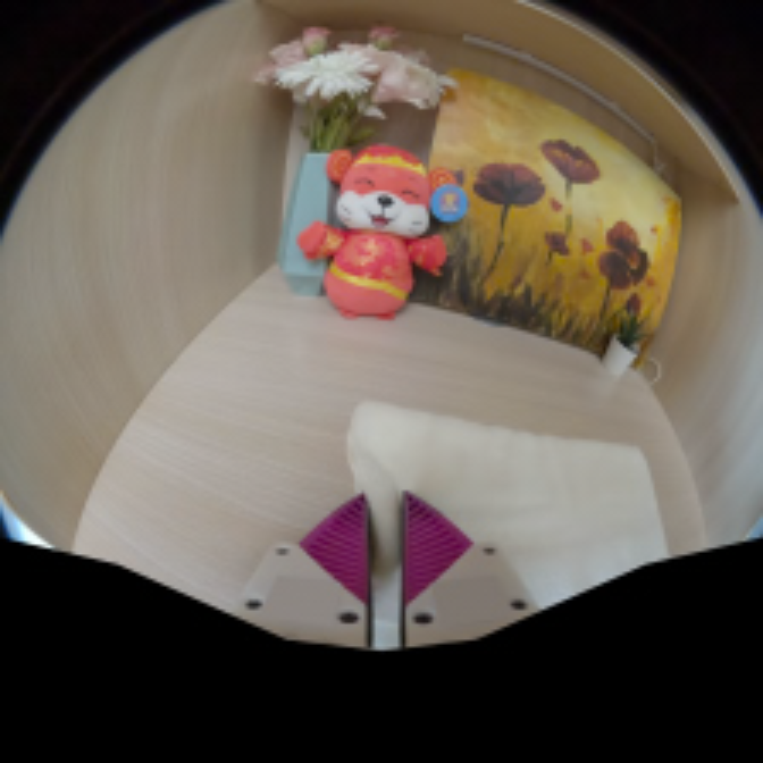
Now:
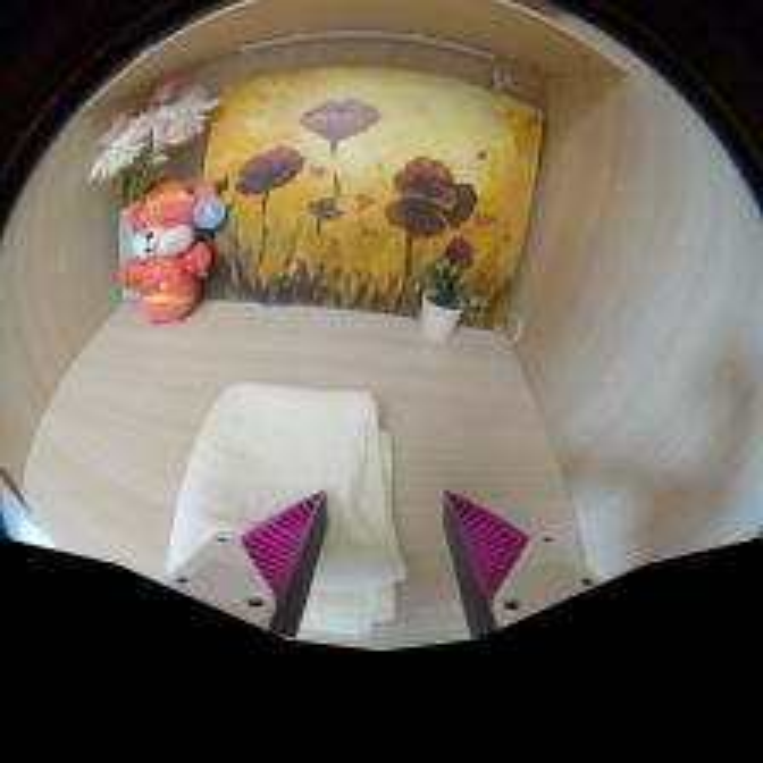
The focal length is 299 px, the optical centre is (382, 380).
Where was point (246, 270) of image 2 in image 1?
[471, 280]
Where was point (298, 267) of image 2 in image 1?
[524, 290]
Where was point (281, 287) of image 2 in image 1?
[502, 306]
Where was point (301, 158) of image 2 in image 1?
[542, 185]
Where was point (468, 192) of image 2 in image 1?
[645, 258]
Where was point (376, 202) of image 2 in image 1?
[593, 250]
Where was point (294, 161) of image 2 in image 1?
[536, 186]
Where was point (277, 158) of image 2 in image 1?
[520, 175]
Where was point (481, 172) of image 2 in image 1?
[653, 244]
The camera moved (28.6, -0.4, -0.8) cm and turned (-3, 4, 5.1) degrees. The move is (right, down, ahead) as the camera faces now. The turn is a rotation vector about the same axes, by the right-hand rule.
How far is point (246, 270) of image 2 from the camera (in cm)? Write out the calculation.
Match in image 1: (471, 280)
Lens distortion: too large to triangulate
Depth ≈ 39.4 cm
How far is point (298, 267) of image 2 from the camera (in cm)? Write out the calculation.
Match in image 1: (524, 290)
Lens distortion: too large to triangulate
Depth ≈ 39.7 cm
